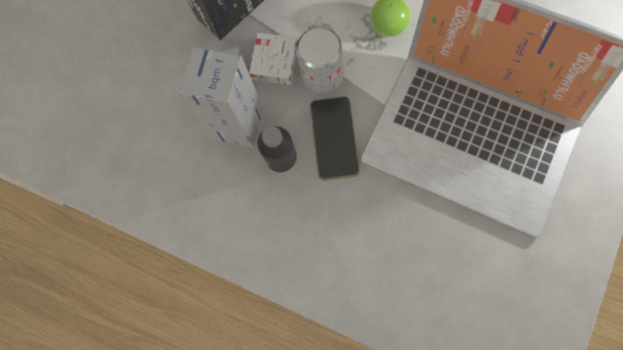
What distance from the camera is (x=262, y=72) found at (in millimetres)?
1060

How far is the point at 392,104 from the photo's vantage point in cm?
104.4

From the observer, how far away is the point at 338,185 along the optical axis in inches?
40.52

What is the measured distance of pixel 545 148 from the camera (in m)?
1.003

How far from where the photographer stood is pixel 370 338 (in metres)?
0.962

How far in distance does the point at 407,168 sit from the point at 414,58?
0.200 m

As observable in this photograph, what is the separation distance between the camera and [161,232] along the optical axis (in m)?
1.032

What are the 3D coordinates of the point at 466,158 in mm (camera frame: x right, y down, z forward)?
(257, -27, 1009)

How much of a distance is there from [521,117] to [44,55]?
86.8 cm

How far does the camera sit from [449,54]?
39.98 inches

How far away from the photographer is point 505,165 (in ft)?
3.279

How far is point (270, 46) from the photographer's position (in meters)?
1.072

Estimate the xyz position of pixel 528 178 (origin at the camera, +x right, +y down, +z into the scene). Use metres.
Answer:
(0.354, 0.006, 0.991)

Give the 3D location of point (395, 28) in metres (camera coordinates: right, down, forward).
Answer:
(0.144, -0.253, 1.042)
